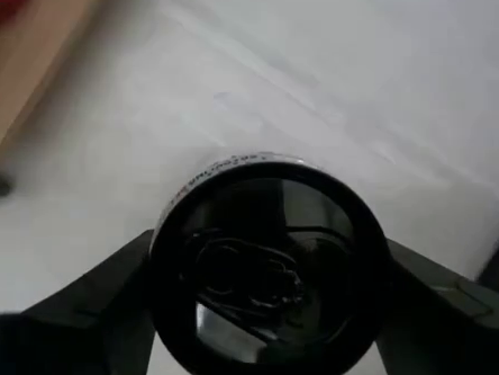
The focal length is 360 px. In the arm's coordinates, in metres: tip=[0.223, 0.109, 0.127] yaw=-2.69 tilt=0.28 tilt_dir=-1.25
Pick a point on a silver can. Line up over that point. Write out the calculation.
Silver can: pixel (264, 265)
Where the gripper would land: (264, 249)
Offset right in the picture: about -0.004 m
Offset up in the picture: about 0.004 m
Picture right, in the arm's axes = (cos(yaw), sin(yaw)) = (cos(-2.69), sin(-2.69)) = (-0.900, -0.436)
Picture up, in the arm's axes = (-sin(yaw), cos(yaw)) = (0.436, -0.900)
Move = offset right * picture right + offset up * picture up = -0.004 * (-0.900, -0.436) + 0.004 * (0.436, -0.900) = (0.005, -0.002) m
Target = tip + move = (0.223, 0.109) + (0.005, -0.002) = (0.228, 0.107) m
Distance to move = sqrt(0.005^2 + (-0.002)^2) = 0.005 m
Lined up already (within 0.02 m)? 0.005 < 0.02, so yes
